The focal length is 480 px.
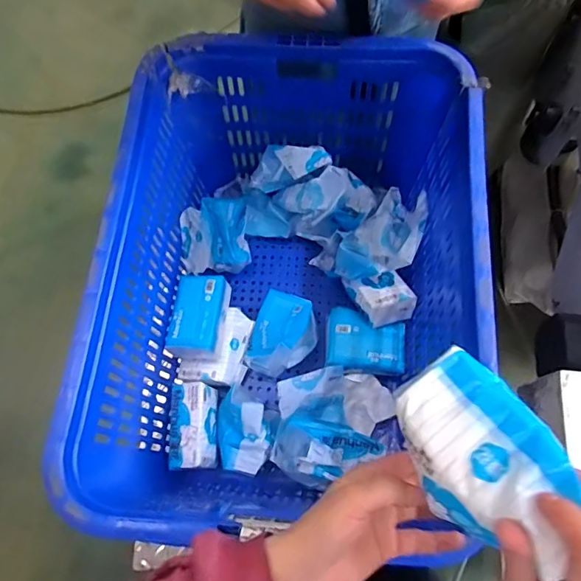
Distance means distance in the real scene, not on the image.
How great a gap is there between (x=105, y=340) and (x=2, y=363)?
0.995 meters

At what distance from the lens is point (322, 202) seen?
859mm

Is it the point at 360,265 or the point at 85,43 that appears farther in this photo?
the point at 85,43

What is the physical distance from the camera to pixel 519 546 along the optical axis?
0.825 feet

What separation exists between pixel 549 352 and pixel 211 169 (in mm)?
639

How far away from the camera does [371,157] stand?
2.916 feet

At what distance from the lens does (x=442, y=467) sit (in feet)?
0.957

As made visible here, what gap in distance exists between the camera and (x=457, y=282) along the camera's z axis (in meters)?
0.612

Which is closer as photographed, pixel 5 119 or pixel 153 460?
pixel 153 460

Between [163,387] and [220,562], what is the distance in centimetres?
49.6

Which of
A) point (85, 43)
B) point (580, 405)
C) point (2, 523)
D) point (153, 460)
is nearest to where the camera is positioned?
point (580, 405)

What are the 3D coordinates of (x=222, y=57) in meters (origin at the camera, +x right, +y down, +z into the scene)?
(-0.103, -0.352, 0.723)

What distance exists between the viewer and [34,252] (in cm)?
142.0

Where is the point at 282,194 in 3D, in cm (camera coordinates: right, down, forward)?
(-1.6, -18.4, 91.5)

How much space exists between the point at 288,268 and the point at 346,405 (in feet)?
0.923

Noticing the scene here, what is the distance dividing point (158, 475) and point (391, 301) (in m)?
0.453

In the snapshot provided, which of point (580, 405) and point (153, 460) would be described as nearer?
point (580, 405)

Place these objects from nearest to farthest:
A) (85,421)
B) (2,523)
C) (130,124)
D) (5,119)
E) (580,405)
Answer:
1. (580,405)
2. (85,421)
3. (130,124)
4. (2,523)
5. (5,119)

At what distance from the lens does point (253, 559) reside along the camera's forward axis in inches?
12.73

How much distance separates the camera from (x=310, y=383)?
2.432 feet

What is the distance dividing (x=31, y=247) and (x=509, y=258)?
1353 mm

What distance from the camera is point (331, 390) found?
2.596ft

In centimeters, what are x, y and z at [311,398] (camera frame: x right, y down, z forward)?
(3.3, 17.0, 75.3)
